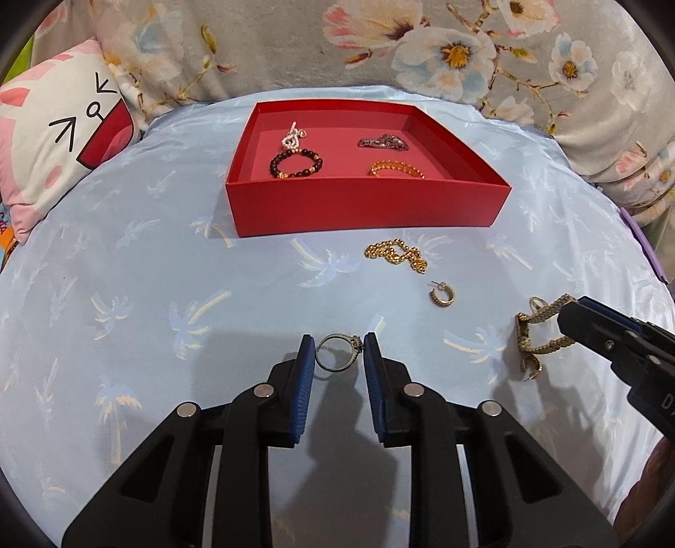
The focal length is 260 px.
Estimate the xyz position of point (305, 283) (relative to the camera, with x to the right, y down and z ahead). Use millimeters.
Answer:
(-21, 6, 168)

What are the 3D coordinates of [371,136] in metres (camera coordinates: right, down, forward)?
(0.049, -0.198, 0.336)

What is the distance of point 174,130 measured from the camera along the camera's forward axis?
318mm

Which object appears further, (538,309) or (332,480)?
(538,309)

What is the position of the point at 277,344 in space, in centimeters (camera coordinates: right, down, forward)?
(-3.4, 4.0, 13.9)

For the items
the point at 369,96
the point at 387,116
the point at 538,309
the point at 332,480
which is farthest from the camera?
the point at 369,96

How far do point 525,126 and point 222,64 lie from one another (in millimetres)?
697

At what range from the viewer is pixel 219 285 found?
16.1 centimetres

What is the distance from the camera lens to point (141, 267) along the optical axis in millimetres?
164

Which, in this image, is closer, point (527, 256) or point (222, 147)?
point (527, 256)

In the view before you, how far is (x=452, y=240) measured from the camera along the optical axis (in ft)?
0.682

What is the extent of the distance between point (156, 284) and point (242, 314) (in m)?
0.076

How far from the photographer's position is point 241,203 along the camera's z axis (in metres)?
0.166

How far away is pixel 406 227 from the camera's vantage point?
21.1cm

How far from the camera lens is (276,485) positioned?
0.294 feet

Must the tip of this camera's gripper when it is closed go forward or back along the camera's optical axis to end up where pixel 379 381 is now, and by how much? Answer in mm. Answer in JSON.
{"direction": "back", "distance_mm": 48}

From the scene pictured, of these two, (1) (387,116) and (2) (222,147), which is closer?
(2) (222,147)

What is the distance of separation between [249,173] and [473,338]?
0.810 ft

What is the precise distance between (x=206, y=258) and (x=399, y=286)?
14.0 centimetres

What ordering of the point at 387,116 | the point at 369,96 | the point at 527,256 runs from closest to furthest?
the point at 527,256 → the point at 387,116 → the point at 369,96

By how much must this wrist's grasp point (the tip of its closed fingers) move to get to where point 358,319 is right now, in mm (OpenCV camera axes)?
(13, -7, 23)

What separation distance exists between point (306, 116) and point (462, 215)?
0.264m

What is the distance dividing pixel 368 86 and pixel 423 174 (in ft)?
0.964

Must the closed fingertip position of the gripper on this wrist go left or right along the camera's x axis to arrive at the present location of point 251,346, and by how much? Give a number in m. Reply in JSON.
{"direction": "left", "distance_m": 0.049}

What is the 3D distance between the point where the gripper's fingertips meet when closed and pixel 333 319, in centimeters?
2.4

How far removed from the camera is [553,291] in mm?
180

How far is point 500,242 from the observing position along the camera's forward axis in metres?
0.215
